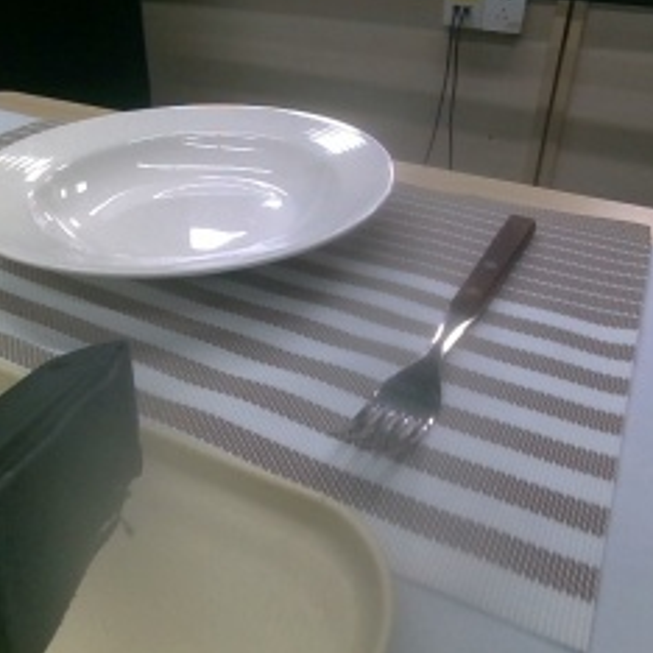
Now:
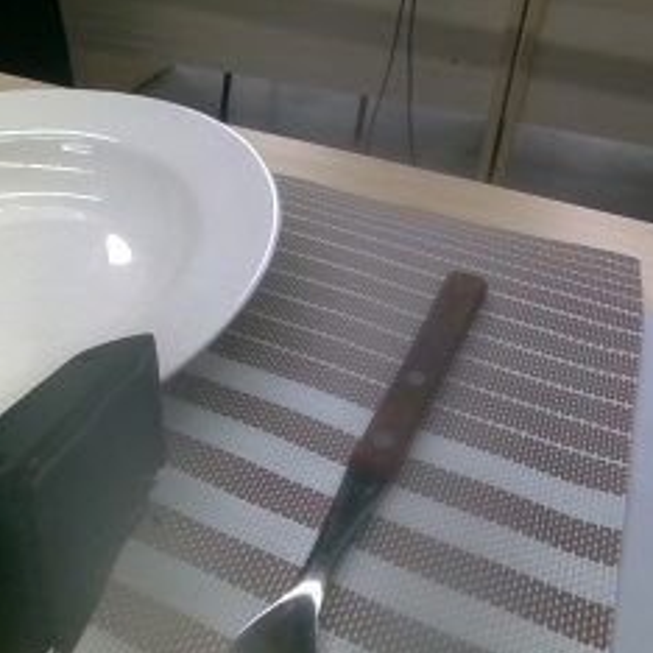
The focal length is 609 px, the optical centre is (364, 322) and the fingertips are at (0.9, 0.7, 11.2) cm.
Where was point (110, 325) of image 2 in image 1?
[274, 236]
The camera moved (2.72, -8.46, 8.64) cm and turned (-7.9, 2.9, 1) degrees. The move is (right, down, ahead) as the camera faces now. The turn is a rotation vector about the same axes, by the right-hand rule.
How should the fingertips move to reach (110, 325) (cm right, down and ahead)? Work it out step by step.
In image 1: (274, 236)
Lens distortion: small
Corrected for the turn = (274, 236) rotated by (7.9, -2.9, -1) degrees = (237, 149)
Parallax in y = 149 - 325 = -176 px
Pixels from centre = 149 - 322 = -173 px
Depth = (focal length * move down - pixels from centre * move ahead) / parallax = (609 * (-8.46) - (-173) * 8.64) / (-176) = (-5152.14 - (-1494.72)) / (-176) = -3657.42 / (-176) = 20.8 cm
Right of the camera = (x - centre x) * depth / focal length = (110 - 364) * 20.8 / 609 = -8.7 cm
Down from the camera = (y - centre y) * depth / focal length = (325 - 322) * 20.8 / 609 = 0.1 cm
From the fingertips = (right, down, depth) - fingertips = (-8.7, 0.1, 20.8) - (0.9, 0.7, 11.2) = (-9.6, -0.6, 9.6) cm
Between the fingers? no
